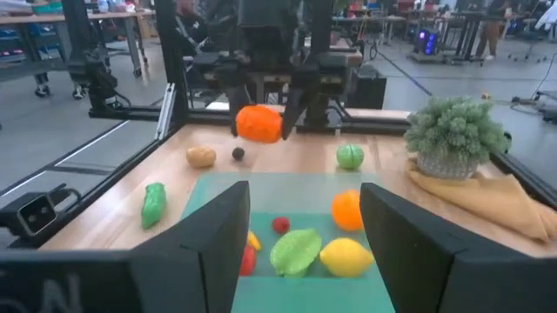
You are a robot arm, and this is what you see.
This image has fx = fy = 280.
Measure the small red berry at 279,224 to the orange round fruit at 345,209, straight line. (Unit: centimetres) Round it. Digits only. 9
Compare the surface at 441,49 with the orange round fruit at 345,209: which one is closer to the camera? orange round fruit at 345,209
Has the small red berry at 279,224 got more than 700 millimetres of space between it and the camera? No
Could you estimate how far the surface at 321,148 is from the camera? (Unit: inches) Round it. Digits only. 25
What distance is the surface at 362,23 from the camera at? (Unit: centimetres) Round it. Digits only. 469
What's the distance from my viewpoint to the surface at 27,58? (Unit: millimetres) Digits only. 3772
